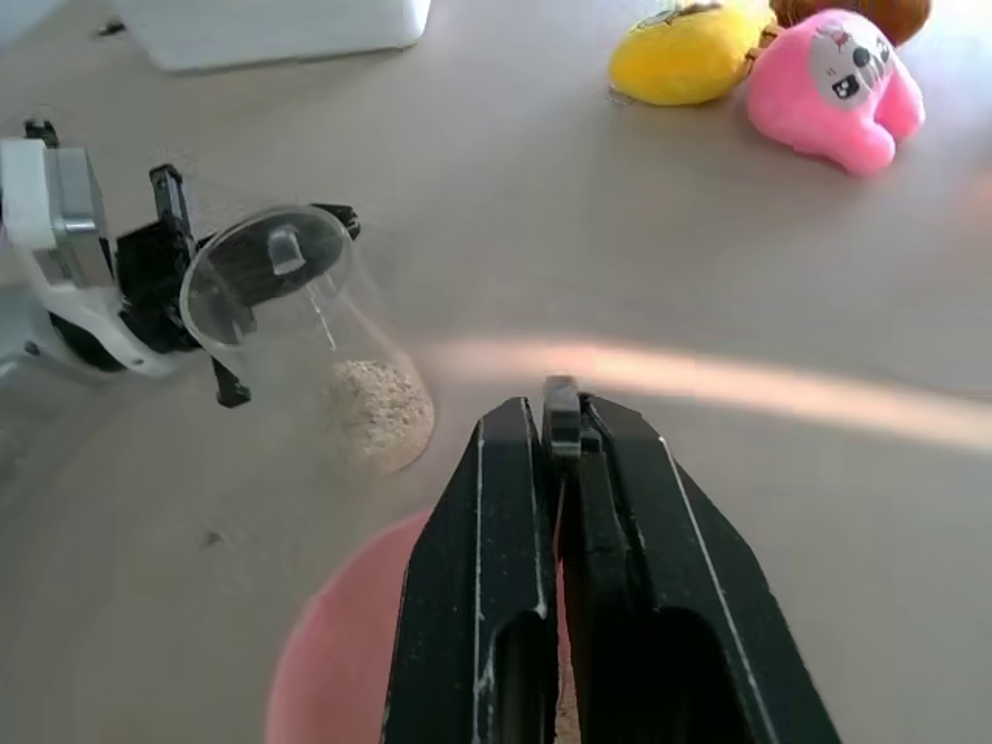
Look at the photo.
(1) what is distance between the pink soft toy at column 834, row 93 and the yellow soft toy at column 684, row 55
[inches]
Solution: Around 3.7 inches.
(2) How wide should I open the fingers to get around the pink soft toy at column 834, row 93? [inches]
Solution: Maybe 3.6 inches.
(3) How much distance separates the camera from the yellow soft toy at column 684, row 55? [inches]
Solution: About 14.9 inches from the camera.
